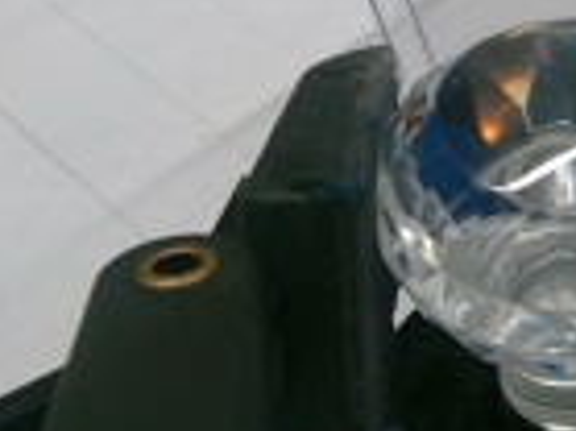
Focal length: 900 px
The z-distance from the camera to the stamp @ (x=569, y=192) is 8.3 cm.
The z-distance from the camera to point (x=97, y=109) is 23.8 cm.
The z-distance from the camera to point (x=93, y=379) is 6.9 cm.
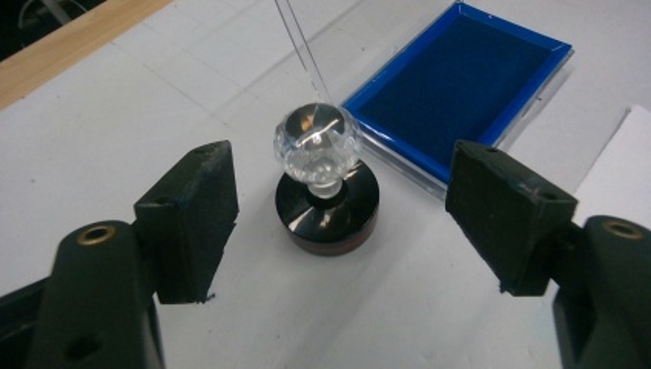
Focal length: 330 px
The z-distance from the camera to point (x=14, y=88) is 28.6 cm.
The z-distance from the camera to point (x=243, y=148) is 21.5 cm.
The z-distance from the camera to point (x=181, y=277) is 7.7 cm.
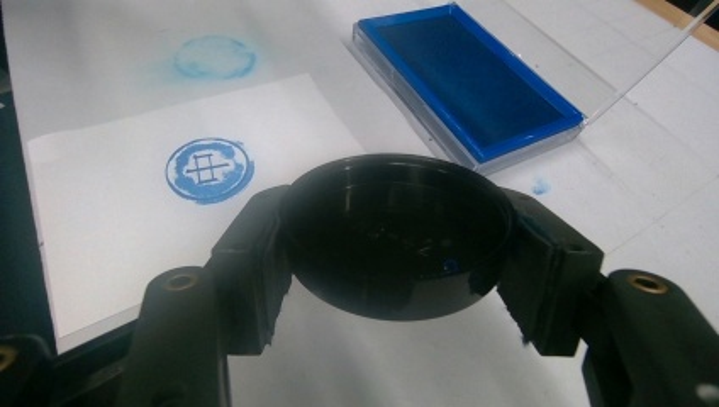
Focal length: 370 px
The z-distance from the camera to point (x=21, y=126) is 18.6 cm.
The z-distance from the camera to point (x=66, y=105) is 19.7 cm.
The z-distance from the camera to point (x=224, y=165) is 18.7 cm.
